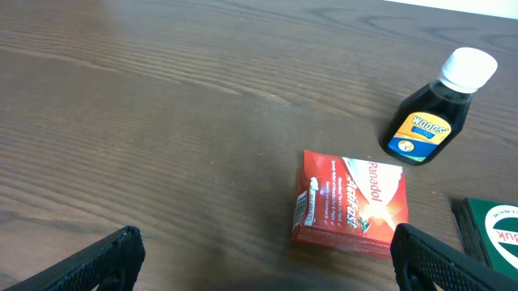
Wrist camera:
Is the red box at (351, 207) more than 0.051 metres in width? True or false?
true
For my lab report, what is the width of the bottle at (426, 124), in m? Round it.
0.05
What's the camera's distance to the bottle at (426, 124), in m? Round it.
0.22
